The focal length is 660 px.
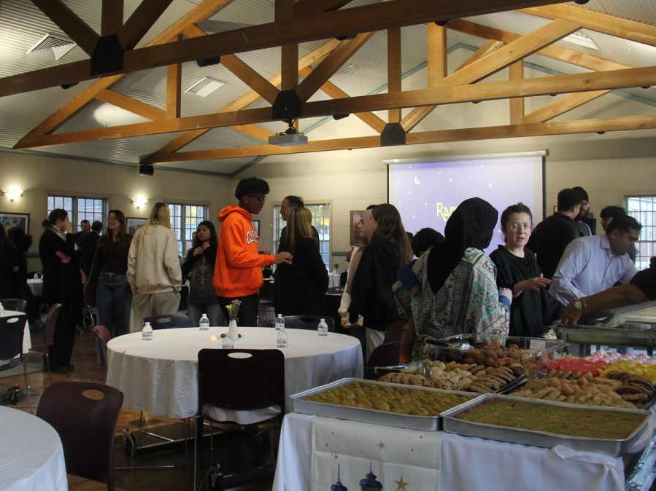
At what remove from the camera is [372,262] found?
435 cm

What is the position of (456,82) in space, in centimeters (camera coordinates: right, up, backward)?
(150, 192, -789)

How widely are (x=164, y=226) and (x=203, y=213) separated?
887 centimetres

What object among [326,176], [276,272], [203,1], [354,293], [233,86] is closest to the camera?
[354,293]

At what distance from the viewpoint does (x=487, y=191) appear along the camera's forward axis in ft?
38.9

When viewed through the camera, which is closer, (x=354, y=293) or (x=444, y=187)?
(x=354, y=293)

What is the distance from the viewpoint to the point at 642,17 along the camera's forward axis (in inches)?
265

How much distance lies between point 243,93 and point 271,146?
3.91ft

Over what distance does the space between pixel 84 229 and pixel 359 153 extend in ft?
19.0

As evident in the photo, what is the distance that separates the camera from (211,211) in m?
14.7

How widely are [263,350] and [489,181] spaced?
9.29 m

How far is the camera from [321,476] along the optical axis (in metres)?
2.03

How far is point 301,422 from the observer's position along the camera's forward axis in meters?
2.07

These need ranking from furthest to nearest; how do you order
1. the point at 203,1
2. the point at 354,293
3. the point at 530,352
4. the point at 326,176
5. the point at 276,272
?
the point at 326,176 > the point at 203,1 > the point at 276,272 > the point at 354,293 > the point at 530,352

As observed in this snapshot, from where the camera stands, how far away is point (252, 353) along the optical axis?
325 cm

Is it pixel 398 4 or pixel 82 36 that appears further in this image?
pixel 82 36

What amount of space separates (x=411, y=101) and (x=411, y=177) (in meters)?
4.65

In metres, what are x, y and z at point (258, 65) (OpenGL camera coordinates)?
(-1.11, 2.88, -10.56)

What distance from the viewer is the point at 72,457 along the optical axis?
93.7 inches

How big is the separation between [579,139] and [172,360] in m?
10.0

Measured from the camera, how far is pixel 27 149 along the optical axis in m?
10.8

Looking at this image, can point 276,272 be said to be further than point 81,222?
No

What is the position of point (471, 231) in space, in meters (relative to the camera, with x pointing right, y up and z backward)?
(0.60, 0.06, -2.82)
